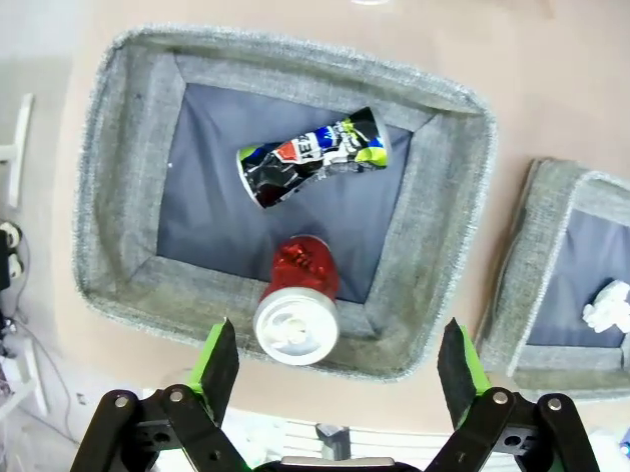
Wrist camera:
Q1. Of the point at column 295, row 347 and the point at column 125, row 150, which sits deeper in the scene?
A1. the point at column 125, row 150

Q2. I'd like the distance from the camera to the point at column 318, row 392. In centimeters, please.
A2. 35.7 centimetres

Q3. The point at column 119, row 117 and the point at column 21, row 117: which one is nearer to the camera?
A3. the point at column 119, row 117

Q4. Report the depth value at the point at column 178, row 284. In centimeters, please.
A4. 32.2 centimetres

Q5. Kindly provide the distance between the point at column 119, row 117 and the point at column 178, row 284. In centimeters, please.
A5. 16.0 centimetres

